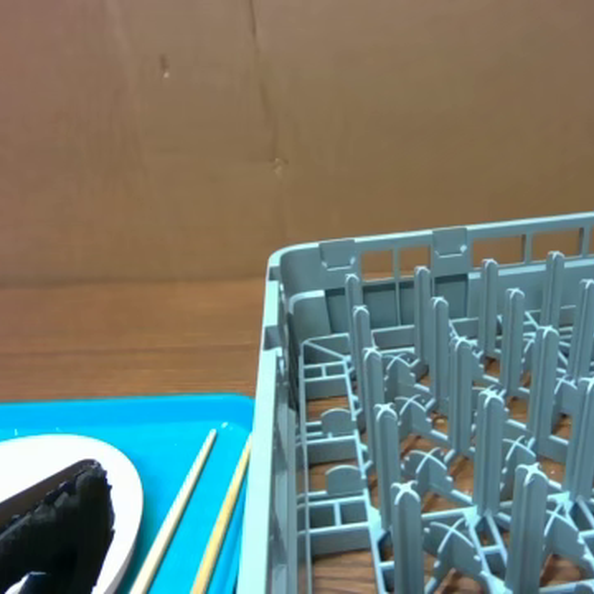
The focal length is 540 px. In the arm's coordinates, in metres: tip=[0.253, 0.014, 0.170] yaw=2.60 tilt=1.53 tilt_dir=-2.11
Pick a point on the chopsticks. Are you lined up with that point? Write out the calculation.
Chopsticks: pixel (179, 505)
Going straight down, the gripper lands: below the image
Offset right in the image ≈ -0.124 m
Offset up in the image ≈ 0.162 m
Image right, in the arm's axes = (cos(yaw), sin(yaw)) = (cos(2.60), sin(2.60)) = (-0.857, 0.516)
Image up, in the arm's axes = (-sin(yaw), cos(yaw)) = (-0.516, -0.857)
Move = offset right · image right + offset up · image up = -0.124 · (-0.857, 0.516) + 0.162 · (-0.516, -0.857) = (0.023, -0.203) m
New position = tip + move = (0.253, 0.014) + (0.023, -0.203) = (0.276, -0.189) m
Length of the move = √(0.023² + (-0.203)²) = 0.204 m
Lined up (within 0.02 m)? 0.204 ≥ 0.02, so no
